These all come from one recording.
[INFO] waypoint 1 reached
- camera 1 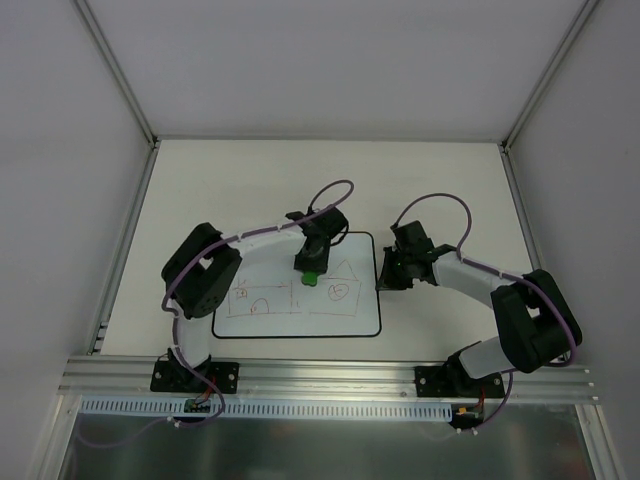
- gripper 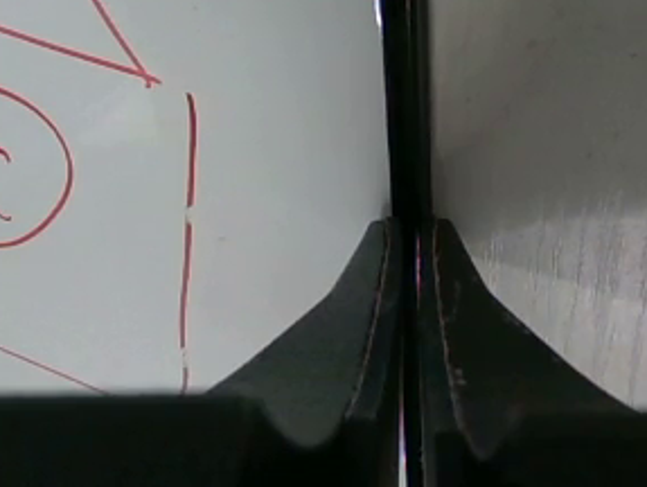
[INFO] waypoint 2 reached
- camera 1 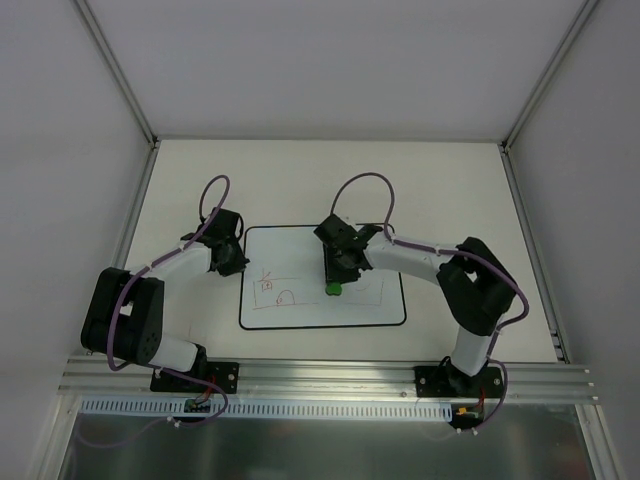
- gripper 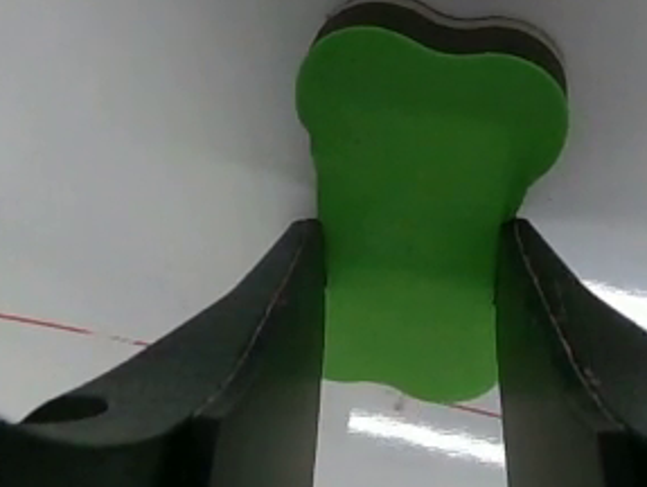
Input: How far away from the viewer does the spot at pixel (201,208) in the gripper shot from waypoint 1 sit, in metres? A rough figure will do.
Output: I'd estimate 0.17 m.
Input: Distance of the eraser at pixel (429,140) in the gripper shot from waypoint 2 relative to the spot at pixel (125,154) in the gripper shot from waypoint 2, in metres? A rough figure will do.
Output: About 0.06 m apart.
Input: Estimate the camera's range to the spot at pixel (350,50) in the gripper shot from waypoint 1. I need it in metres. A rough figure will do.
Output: I'd estimate 0.14 m.
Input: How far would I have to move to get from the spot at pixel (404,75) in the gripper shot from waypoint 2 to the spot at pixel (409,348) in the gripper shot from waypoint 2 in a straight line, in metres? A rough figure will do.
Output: Somewhere around 0.05 m.
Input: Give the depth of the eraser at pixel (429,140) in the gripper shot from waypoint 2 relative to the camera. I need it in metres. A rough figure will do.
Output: Roughly 0.13 m from the viewpoint.
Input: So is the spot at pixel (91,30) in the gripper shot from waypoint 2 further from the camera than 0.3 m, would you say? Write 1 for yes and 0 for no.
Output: 0
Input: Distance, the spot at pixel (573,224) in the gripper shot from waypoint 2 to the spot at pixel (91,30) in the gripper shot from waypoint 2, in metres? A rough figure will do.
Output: Straight line: 0.09 m.
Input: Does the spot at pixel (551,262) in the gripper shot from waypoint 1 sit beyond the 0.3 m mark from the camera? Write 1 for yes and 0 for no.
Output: 0
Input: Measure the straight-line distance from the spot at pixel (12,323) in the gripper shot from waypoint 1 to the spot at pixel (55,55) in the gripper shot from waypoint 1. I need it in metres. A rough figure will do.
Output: It's about 0.09 m.
